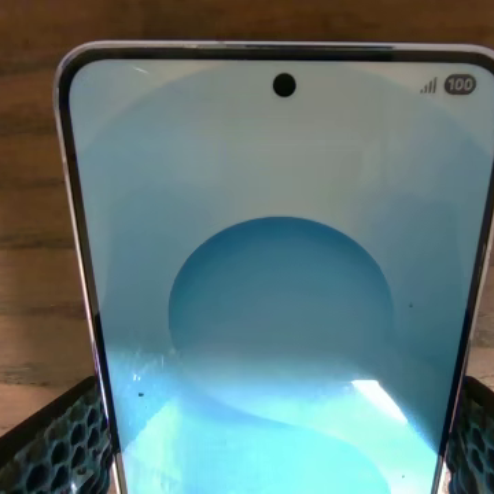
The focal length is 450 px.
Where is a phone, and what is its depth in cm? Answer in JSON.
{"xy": [287, 165], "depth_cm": 6.9}
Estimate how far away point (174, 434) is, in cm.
8.9
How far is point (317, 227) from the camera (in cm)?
7.3
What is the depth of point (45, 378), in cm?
9.3
